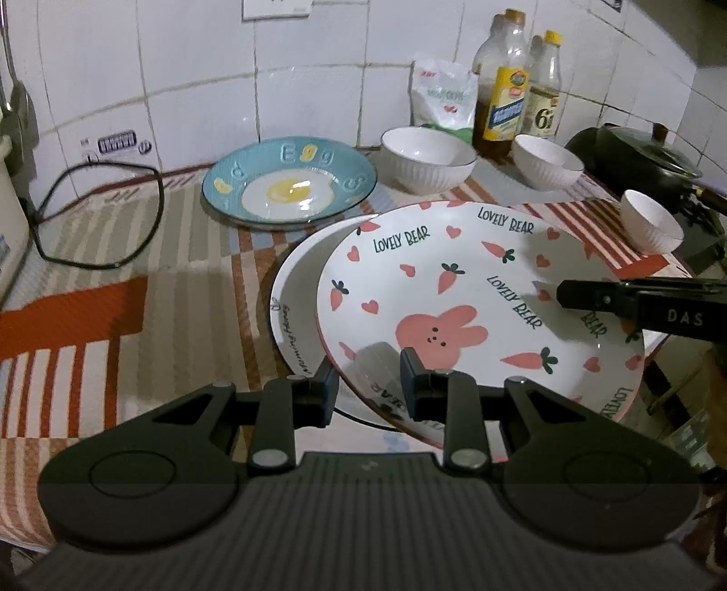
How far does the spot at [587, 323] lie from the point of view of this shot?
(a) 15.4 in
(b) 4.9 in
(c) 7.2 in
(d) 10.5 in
c
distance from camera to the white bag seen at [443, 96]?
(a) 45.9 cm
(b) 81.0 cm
a
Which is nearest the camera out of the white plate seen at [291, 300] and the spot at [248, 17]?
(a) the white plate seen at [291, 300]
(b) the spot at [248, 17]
a
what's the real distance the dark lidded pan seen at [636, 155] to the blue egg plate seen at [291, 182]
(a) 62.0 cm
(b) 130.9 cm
a
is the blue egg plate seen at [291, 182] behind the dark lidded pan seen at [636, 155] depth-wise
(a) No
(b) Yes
a
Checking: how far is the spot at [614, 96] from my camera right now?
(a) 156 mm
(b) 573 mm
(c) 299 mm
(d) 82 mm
b
